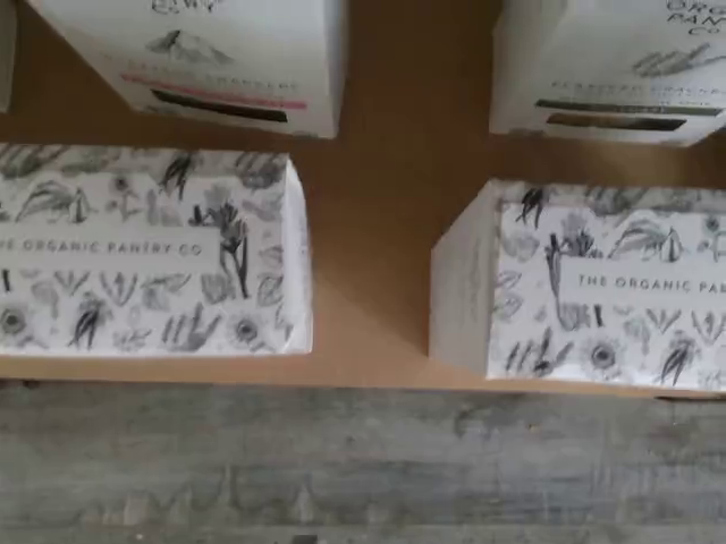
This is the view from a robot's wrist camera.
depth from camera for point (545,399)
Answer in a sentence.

Point (545,399) sits 47.0 centimetres from the camera.

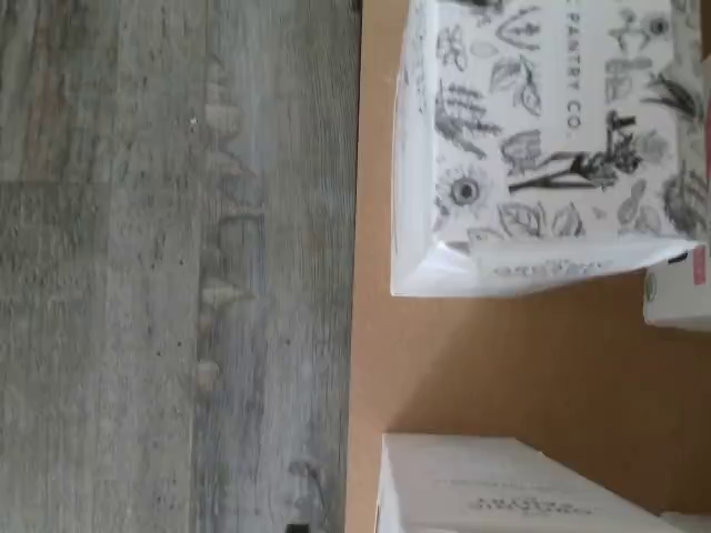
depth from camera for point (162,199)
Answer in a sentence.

Point (162,199) sits 41.0 centimetres from the camera.

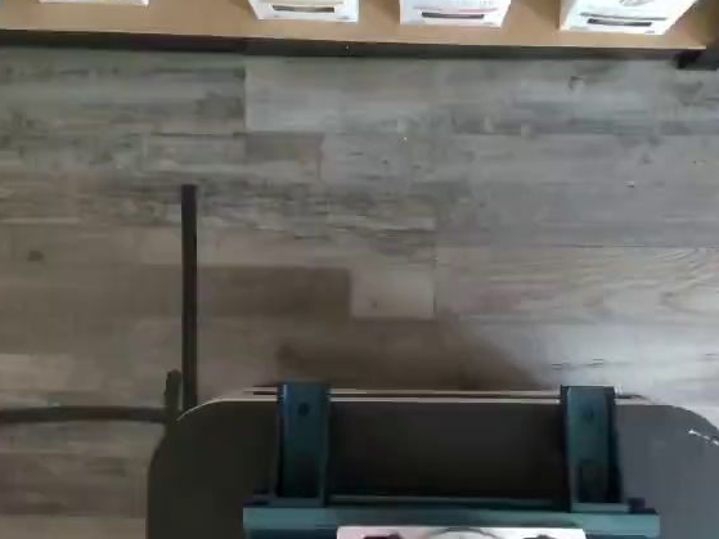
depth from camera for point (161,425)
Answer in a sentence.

Point (161,425) sits 101.9 centimetres from the camera.

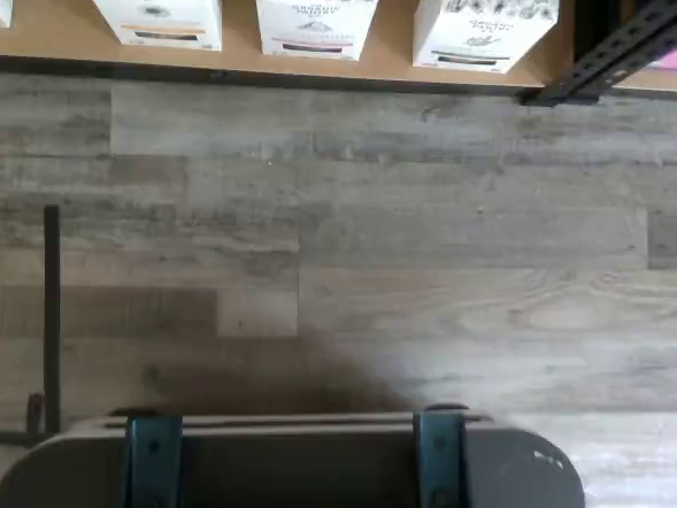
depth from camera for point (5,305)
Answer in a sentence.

Point (5,305) sits 90.4 centimetres from the camera.

